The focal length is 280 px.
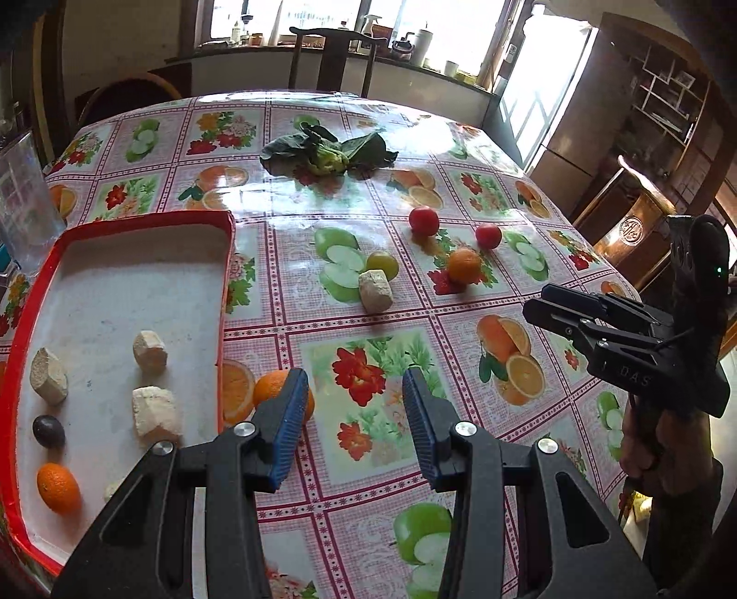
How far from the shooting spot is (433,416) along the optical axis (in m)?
0.084

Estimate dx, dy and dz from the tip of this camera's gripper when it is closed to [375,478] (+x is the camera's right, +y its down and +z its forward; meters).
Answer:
(0.014, 0.073, 0.019)

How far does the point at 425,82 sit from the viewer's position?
1211 mm

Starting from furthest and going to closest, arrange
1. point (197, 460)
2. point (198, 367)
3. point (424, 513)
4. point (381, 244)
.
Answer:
point (381, 244) → point (198, 367) → point (424, 513) → point (197, 460)

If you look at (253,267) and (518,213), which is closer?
(253,267)

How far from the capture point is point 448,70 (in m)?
1.164

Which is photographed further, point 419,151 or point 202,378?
point 419,151

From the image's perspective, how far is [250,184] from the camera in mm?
289

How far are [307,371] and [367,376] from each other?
0.042m

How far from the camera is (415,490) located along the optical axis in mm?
148

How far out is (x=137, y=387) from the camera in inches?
5.70

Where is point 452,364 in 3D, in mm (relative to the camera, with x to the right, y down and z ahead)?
(77, 49, 209)

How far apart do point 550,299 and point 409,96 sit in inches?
62.47

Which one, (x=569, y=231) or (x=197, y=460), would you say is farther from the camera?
(x=569, y=231)

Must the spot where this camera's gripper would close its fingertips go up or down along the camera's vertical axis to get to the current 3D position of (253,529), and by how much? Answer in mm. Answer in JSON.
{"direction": "down", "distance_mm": 17}

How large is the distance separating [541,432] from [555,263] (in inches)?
9.30

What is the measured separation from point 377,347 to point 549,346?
190mm

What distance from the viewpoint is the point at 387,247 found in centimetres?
27.1

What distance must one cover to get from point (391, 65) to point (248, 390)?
5.368ft

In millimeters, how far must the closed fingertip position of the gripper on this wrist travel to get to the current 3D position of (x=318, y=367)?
63

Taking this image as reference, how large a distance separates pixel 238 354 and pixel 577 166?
70.67 inches

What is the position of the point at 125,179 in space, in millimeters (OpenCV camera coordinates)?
(-293, -158, 250)

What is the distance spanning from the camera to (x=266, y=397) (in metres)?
0.140

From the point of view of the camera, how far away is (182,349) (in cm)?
17.0

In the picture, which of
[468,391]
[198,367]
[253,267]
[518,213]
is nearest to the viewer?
[198,367]

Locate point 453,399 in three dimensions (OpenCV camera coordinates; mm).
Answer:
(73, 72, 191)

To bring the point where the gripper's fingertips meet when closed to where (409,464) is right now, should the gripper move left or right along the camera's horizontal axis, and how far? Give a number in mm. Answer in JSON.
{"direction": "right", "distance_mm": 36}
